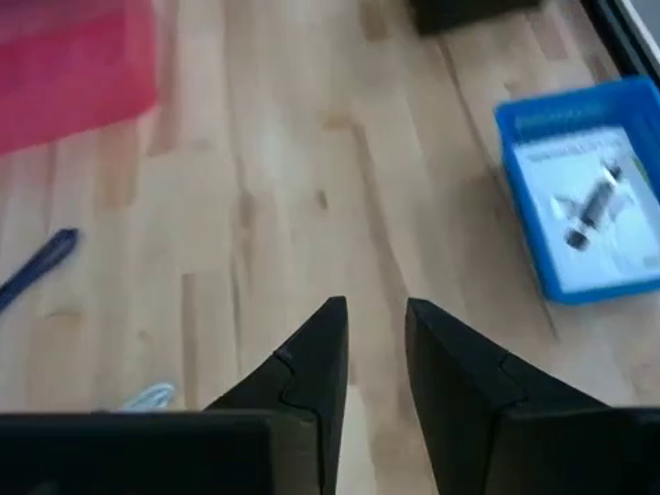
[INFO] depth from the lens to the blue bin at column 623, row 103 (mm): 327
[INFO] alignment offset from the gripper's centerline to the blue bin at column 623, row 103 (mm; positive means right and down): [+197, -38]
